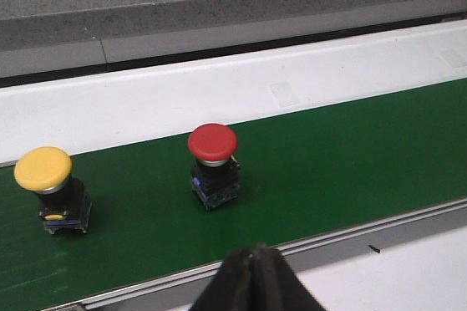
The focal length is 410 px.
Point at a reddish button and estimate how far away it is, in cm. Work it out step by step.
Pixel: (213, 141)
Endpoints: (188, 142), (237, 142)
Span in the image = 237 − 188 = 49 px
Actual span ≈ 3.8 cm
Depth = focal length × actual span / span in the image = 410 × 3.8 / 49 = 31.8 cm
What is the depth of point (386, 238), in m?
0.44
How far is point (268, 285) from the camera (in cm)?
9.3
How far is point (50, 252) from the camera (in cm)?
33.5
